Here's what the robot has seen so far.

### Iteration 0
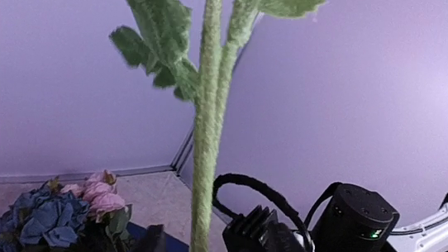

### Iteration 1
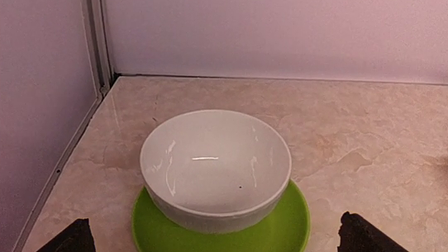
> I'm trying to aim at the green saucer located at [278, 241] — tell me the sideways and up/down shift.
5.3 cm to the right, 11.8 cm down
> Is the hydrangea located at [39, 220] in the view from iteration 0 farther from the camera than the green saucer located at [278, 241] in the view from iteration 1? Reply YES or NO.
YES
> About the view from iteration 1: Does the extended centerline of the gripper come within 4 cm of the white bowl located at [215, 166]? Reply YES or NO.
NO
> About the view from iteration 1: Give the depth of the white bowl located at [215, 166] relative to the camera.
approx. 26.0 cm
